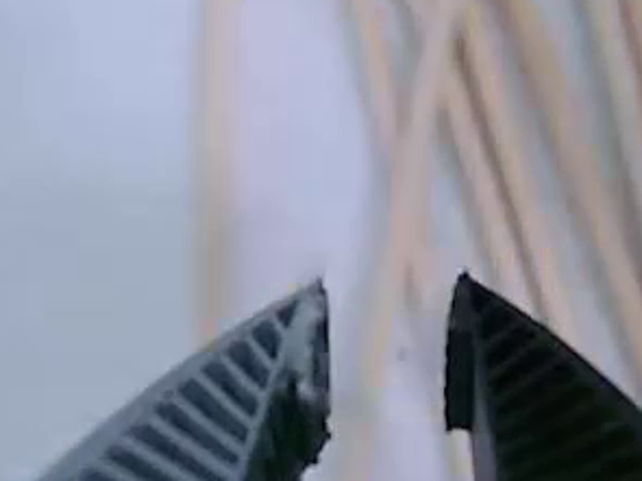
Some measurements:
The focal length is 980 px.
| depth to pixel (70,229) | 9 in. |
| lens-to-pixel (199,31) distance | 8 in. |
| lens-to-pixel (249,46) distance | 8 in. |
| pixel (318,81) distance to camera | 8 in. |
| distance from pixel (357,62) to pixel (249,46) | 1 in. |
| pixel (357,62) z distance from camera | 8 in. |
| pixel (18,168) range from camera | 9 in. |
